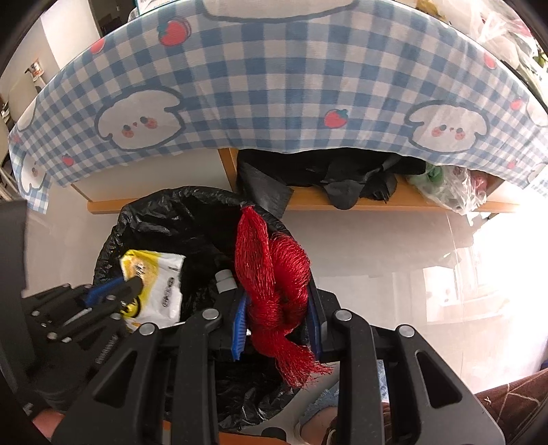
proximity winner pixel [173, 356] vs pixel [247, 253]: Pixel [173, 356]
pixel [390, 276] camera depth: 44.8 centimetres
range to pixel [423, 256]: 46.2 centimetres
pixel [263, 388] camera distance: 15.9 centimetres
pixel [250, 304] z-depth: 9.1 centimetres
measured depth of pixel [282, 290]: 9.3 centimetres
